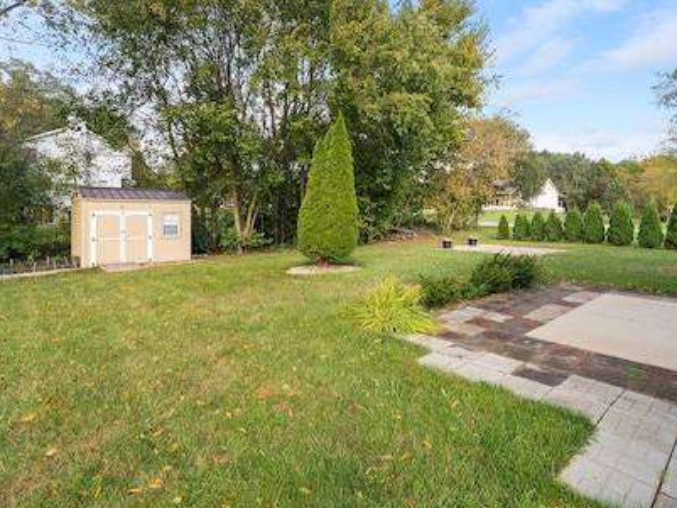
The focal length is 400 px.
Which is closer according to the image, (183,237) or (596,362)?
(596,362)

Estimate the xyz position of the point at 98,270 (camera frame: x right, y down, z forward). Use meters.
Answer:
(-6.04, 0.34, 10.47)

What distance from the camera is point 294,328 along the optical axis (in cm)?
481

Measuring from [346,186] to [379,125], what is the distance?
646cm

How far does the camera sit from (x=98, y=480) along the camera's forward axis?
7.42 feet

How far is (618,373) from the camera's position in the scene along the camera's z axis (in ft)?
11.3

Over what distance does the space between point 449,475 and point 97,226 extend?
11.4 m

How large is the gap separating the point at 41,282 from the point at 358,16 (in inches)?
434

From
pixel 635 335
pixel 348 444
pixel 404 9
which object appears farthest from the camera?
pixel 404 9

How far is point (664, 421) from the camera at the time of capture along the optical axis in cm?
270

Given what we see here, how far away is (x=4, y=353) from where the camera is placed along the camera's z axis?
417 cm

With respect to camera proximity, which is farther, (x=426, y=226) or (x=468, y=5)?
(x=426, y=226)

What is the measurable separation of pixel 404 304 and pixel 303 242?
4.49m

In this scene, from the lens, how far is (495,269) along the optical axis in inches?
256

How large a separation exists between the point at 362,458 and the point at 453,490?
1.72ft

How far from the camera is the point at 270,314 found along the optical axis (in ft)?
17.6

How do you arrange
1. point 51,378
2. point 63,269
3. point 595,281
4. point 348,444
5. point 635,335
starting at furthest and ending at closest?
point 63,269, point 595,281, point 635,335, point 51,378, point 348,444

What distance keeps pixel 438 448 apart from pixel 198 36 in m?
12.7

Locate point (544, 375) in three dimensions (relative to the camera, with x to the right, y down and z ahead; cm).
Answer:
(173, 99, 344)

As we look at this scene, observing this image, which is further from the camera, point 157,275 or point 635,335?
point 157,275

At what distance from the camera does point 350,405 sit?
9.88 feet

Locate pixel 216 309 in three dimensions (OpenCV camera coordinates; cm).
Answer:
(-167, 72, 574)

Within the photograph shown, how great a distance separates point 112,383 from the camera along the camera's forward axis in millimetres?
3436
